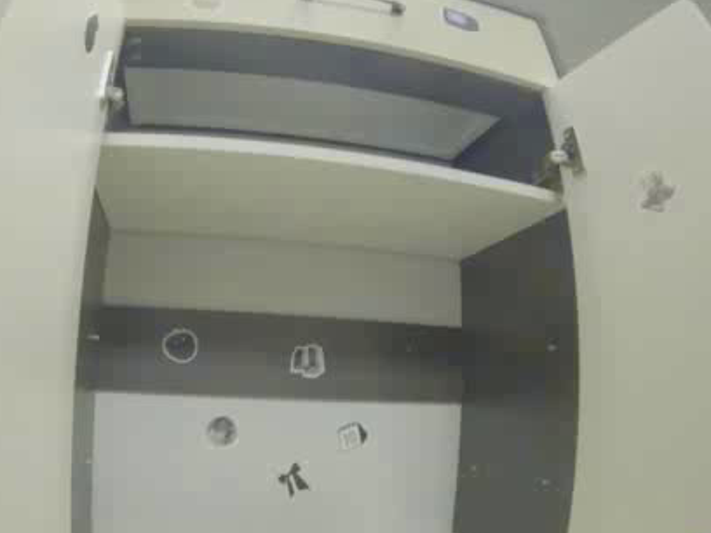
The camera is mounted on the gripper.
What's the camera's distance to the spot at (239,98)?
Roughly 0.715 m
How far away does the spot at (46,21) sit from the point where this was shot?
Roughly 0.245 m
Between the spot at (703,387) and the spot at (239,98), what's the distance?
Roughly 0.655 m
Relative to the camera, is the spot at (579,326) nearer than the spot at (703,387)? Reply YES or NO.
NO
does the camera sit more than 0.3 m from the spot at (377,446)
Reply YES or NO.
YES
